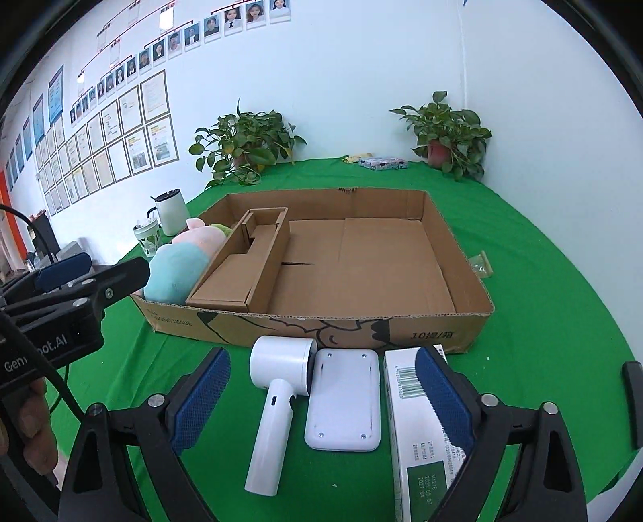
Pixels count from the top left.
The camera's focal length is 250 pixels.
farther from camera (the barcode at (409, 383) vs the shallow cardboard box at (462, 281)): the shallow cardboard box
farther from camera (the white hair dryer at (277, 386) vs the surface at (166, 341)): the surface at (166, 341)
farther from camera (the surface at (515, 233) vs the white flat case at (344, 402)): the surface at (515, 233)
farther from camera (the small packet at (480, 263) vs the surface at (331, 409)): the small packet at (480, 263)
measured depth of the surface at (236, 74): 107.7 cm
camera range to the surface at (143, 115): 123.1 cm
